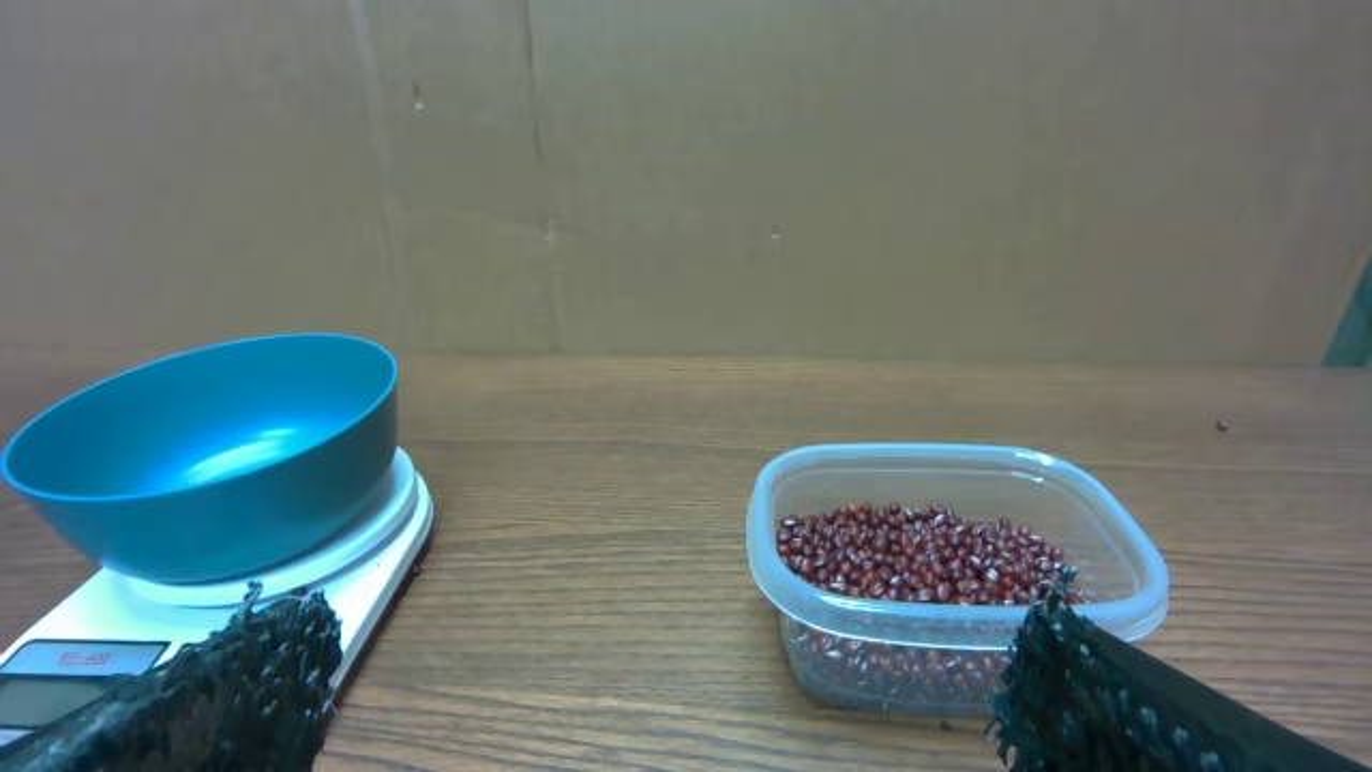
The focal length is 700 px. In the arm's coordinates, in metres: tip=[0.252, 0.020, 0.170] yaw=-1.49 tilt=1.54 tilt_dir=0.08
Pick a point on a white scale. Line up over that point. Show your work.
White scale: pixel (121, 625)
Spot straight below the gripper: below the image
Gap right in the image ≈ -0.262 m
Gap up in the image ≈ 0.163 m
Image right, in the arm's axes = (cos(yaw), sin(yaw)) = (cos(-1.49), sin(-1.49)) = (0.081, -0.997)
Image up, in the arm's axes = (-sin(yaw), cos(yaw)) = (0.997, 0.081)
Move = gap right × image right + gap up × image up = -0.262 × (0.081, -0.997) + 0.163 × (0.997, 0.081) = (0.141, 0.274) m
Target = tip + move = (0.252, 0.020) + (0.141, 0.274) = (0.393, 0.294) m
Distance to move = √(0.141² + 0.274²) = 0.308 m
Lined up to begin with (within 0.02 m)? 0.308 ≥ 0.02, so no
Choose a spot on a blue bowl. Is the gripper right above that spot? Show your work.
Blue bowl: pixel (183, 449)
Spot straight below the gripper: below the image
Gap right in the image ≈ -0.288 m
Gap up in the image ≈ 0.263 m
Image right, in the arm's axes = (cos(yaw), sin(yaw)) = (cos(-1.49), sin(-1.49)) = (0.081, -0.997)
Image up, in the arm's axes = (-sin(yaw), cos(yaw)) = (0.997, 0.081)
Move = gap right × image right + gap up × image up = -0.288 × (0.081, -0.997) + 0.263 × (0.997, 0.081) = (0.239, 0.308) m
Target = tip + move = (0.252, 0.020) + (0.239, 0.308) = (0.491, 0.328) m
Distance to move = √(0.239² + 0.308²) = 0.390 m
Lined up (within 0.02 m)? 0.390 ≥ 0.02, so no
